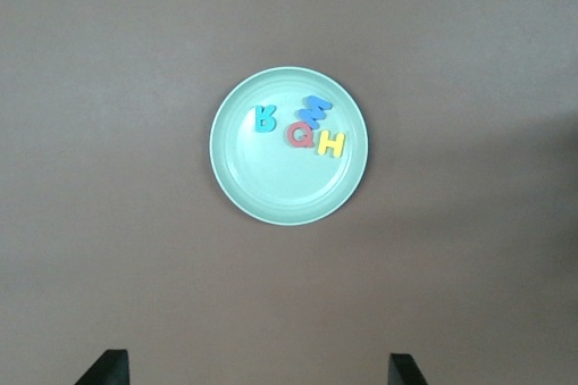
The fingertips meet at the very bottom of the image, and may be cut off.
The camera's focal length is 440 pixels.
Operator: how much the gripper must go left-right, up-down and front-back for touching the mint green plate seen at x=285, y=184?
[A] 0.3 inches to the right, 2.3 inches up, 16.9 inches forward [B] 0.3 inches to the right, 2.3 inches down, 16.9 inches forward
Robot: A
